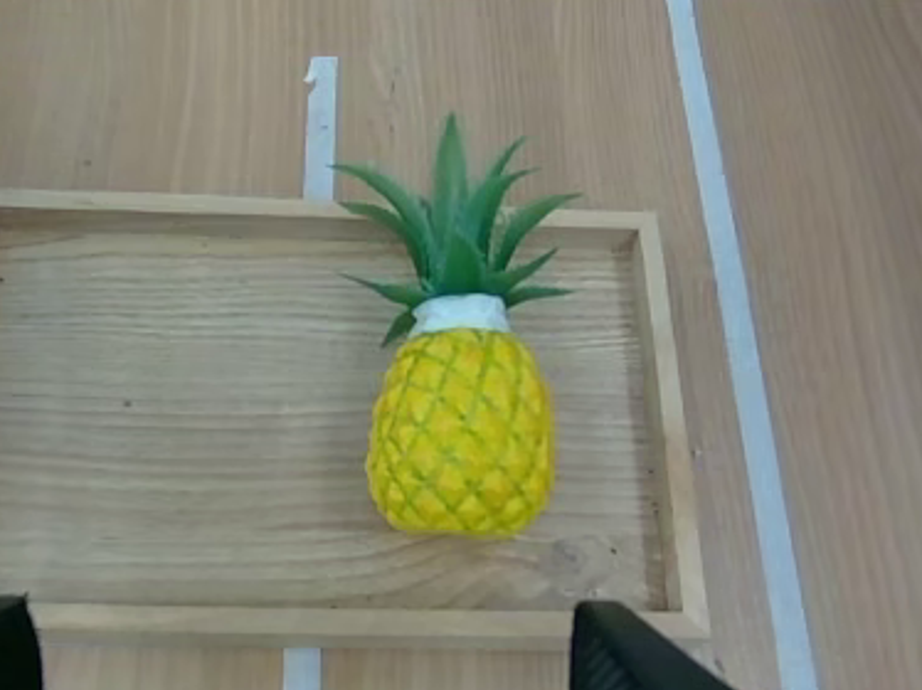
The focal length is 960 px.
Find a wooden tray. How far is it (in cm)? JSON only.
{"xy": [136, 434], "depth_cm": 33.4}
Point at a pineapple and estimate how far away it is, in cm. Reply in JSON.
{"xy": [464, 422], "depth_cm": 28.0}
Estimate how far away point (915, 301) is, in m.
0.382
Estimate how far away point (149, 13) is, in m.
0.425
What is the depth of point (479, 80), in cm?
41.8
